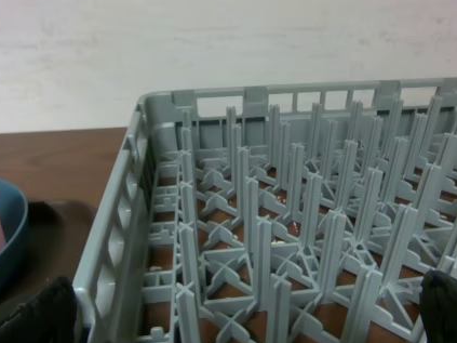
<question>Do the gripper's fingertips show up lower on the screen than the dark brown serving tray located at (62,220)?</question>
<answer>yes</answer>
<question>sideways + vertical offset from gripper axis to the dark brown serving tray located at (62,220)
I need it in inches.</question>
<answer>left: 7.7 in; down: 5.1 in</answer>
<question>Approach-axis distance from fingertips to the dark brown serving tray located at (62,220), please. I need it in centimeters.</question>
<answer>25.3 cm</answer>
